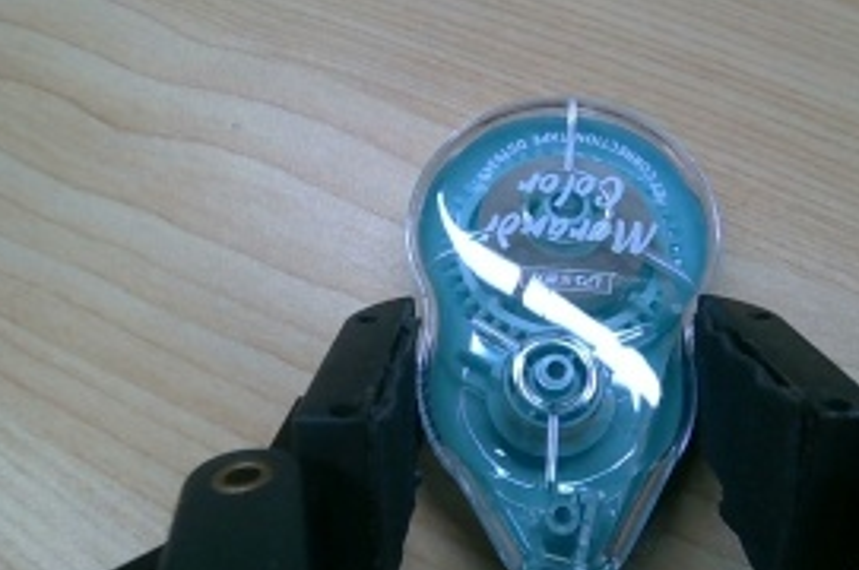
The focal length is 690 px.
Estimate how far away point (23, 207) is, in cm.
13.1
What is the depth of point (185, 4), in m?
0.157
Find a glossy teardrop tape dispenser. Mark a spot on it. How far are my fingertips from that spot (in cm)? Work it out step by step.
Where the fingertips would meet: at (551, 340), depth ≈ 11.2 cm
Glossy teardrop tape dispenser: at (565, 242), depth ≈ 9.4 cm
Ahead = object depth - fingertip depth = 9.4 - 11.2 = -1.8 cm
Right of the fingertips ≈ 0.1 cm
Down from the fingertips ≈ -1.4 cm
Total distance = √(ahead² + right² + down²) = √((-1.8)² + 0.1² + (-1.4)²) = 2.3 cm
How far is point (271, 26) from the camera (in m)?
0.153
